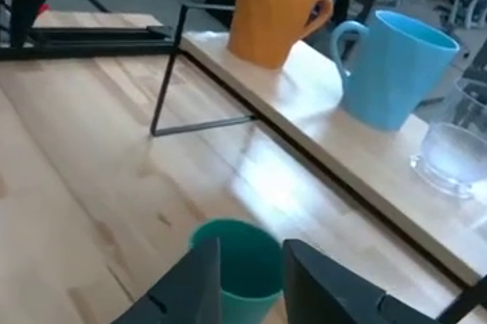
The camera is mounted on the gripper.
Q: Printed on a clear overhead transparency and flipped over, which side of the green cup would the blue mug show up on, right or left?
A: Left.
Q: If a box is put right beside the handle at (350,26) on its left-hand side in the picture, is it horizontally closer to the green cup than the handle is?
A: Yes.
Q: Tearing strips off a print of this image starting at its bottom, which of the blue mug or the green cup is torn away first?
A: The green cup.
